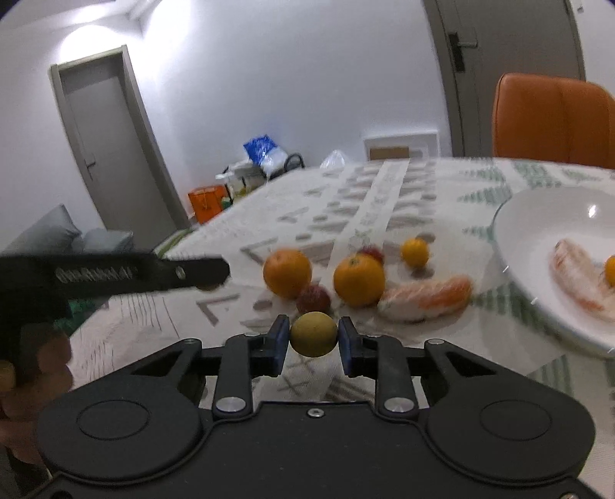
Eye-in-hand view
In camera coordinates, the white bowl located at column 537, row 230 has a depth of 19.4cm.
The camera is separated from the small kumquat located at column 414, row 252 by 22.4cm.
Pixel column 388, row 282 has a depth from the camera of 22.5cm.
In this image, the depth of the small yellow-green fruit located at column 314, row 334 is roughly 11.9cm.
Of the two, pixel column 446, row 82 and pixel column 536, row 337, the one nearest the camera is pixel column 536, row 337.
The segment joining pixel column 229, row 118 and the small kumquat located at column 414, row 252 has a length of 220.1cm.
